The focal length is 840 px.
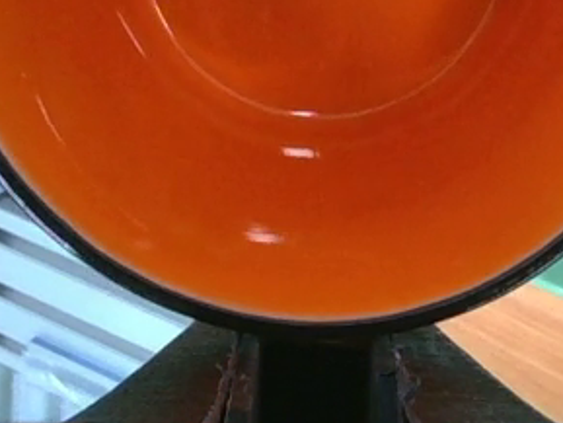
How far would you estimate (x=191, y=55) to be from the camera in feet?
0.420

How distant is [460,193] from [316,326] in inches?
1.05

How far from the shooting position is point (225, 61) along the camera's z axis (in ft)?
0.421

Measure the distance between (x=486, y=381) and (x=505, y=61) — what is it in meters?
0.048

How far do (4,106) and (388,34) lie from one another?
0.058 metres

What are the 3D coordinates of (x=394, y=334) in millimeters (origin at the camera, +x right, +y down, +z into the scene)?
(14, 15, 101)

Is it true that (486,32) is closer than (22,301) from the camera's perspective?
Yes

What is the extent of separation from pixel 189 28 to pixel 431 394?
0.069 m

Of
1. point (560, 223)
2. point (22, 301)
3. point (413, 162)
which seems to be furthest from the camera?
point (22, 301)

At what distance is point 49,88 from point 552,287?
0.205m

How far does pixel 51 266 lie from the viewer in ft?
1.240

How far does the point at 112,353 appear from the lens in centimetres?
38.7

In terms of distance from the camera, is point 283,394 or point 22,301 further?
point 22,301

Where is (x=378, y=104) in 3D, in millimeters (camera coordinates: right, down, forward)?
(15, -17, 128)

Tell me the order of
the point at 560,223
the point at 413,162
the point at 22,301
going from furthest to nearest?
the point at 22,301 > the point at 413,162 > the point at 560,223

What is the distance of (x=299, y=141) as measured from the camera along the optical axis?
125mm

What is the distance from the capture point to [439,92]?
0.407 feet

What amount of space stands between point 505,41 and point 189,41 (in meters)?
0.047

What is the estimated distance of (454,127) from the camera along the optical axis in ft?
0.384

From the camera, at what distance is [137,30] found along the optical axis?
12.3 centimetres

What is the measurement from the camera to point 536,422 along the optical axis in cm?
7.8

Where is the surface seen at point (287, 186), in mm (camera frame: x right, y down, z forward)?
(1, -4, 117)
